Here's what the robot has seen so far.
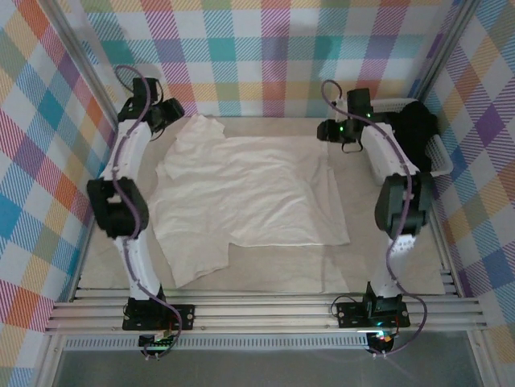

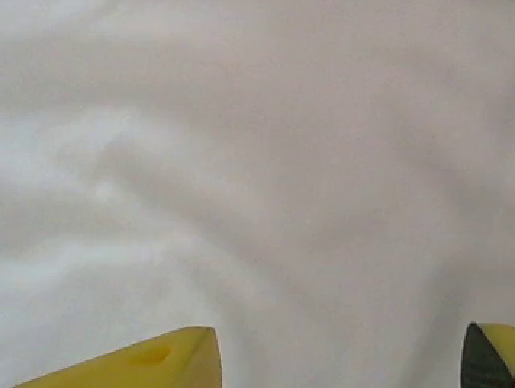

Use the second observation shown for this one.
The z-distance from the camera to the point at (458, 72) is 24.1 cm.
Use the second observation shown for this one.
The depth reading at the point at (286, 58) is 27.9 cm.
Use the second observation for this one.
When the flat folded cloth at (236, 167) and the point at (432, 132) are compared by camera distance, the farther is the flat folded cloth at (236, 167).
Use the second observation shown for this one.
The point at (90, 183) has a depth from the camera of 32.4 cm.
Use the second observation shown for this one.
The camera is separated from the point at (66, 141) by 33.4 cm.
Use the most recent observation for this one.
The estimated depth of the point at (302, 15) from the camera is 27.7 cm.
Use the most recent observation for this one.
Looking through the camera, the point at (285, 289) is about 26.9 cm away.
